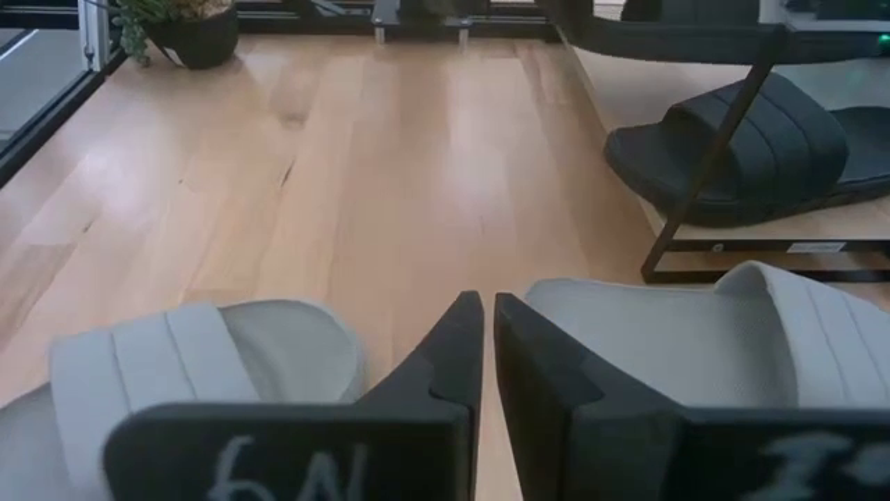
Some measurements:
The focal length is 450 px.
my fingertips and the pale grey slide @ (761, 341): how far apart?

roughly 220 mm

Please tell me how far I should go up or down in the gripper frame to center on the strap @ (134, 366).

down 66 mm

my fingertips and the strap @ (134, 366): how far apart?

roughly 181 mm

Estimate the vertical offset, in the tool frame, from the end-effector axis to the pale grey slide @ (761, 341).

down 81 mm

